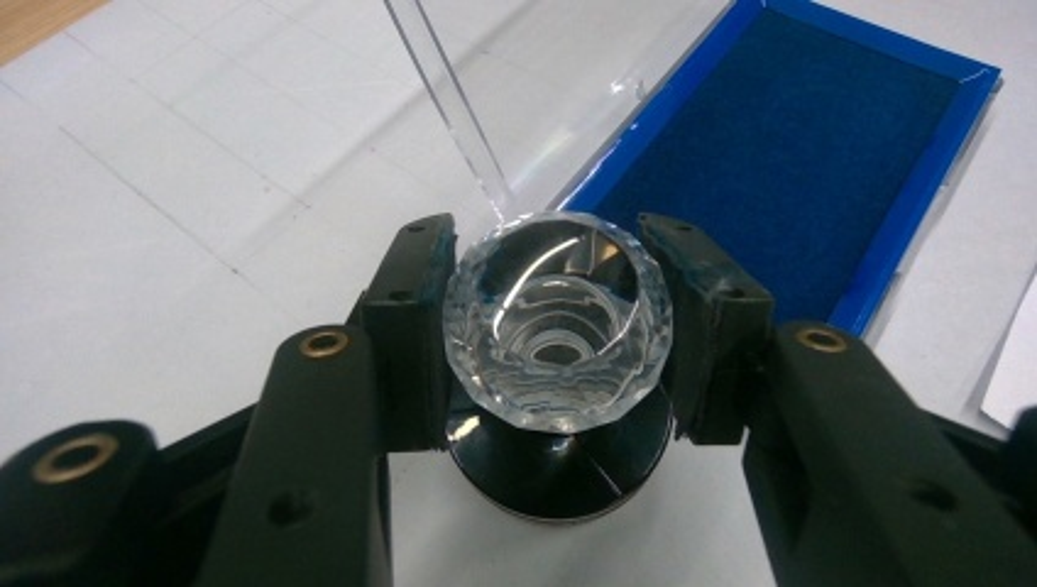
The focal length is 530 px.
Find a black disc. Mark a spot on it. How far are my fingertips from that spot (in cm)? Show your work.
Where the fingertips would meet: pixel (542, 271), depth: about 10.8 cm
Black disc: pixel (558, 478), depth: about 9.9 cm
Ahead = object depth - fingertip depth = 9.9 - 10.8 = -0.9 cm
Right of the fingertips: about 0.3 cm
Down from the fingertips: about 3.9 cm
Distance = sqrt(ahead^2 + right^2 + down^2) = sqrt((-0.9)^2 + 0.3^2 + 3.9^2) = 4.0 cm
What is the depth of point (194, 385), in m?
0.147
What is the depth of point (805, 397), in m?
0.066
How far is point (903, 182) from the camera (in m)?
0.149
